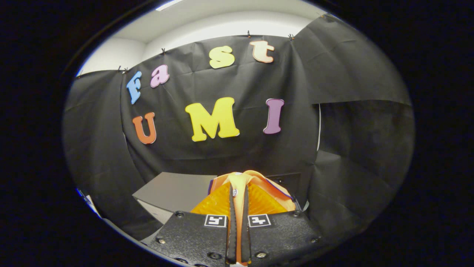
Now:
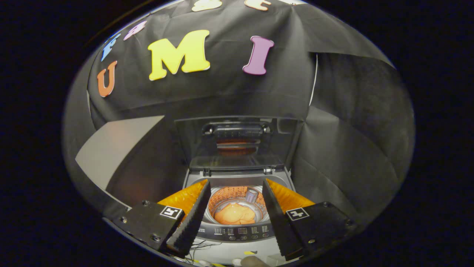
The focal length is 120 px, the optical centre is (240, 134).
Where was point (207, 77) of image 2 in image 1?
[237, 140]
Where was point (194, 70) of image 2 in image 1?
[228, 136]
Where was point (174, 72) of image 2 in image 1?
[212, 137]
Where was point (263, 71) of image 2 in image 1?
[279, 129]
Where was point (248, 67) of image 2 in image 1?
[267, 129]
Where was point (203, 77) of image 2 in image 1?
[234, 140]
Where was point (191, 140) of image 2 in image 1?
hidden
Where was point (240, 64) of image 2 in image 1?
[261, 128]
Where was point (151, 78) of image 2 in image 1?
[194, 139]
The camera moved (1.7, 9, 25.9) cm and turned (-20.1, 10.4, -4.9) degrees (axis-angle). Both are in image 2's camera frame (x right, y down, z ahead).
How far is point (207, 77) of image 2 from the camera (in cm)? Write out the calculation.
In image 1: (237, 140)
Lens distortion: too large to triangulate
Depth by eye ≈ 54.4 cm
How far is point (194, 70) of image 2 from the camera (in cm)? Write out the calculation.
In image 1: (228, 136)
Lens distortion: too large to triangulate
Depth by eye ≈ 49.5 cm
